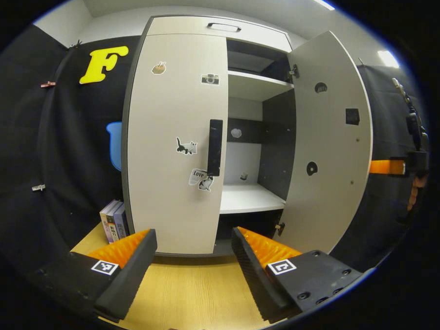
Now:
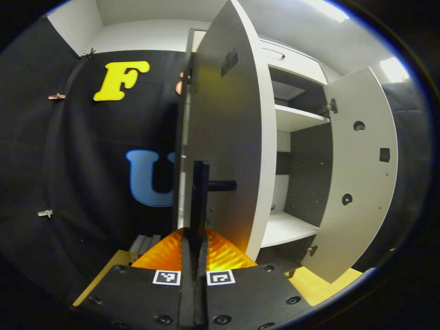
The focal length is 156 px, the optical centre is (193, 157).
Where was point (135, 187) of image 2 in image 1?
[114, 155]
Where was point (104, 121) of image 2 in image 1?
[89, 101]
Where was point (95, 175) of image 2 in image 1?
[82, 147]
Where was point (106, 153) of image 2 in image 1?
[90, 127]
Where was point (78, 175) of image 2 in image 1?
[68, 149]
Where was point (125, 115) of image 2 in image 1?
[107, 93]
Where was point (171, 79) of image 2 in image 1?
hidden
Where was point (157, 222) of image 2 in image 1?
hidden
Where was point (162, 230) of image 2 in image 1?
hidden
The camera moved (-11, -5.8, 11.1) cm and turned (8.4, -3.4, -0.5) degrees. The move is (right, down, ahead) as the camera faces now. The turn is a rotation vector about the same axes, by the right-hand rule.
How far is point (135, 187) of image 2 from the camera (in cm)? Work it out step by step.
Match in image 1: (114, 155)
Lens distortion: too large to triangulate
Depth by eye ≈ 65.6 cm
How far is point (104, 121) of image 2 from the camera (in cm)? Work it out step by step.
Match in image 1: (89, 101)
Lens distortion: too large to triangulate
Depth by eye ≈ 64.0 cm
